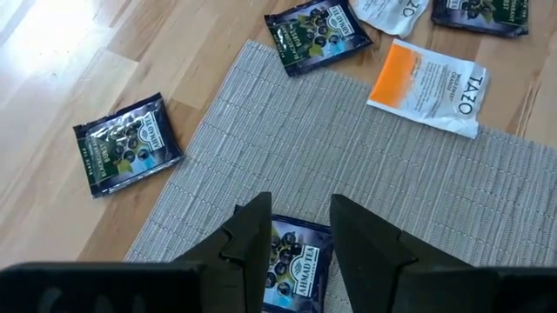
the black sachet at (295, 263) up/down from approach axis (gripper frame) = down 8 centimeters
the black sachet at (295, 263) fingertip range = 10 centimeters
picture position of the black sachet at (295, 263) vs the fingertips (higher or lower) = lower
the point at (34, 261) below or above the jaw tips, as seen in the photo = below
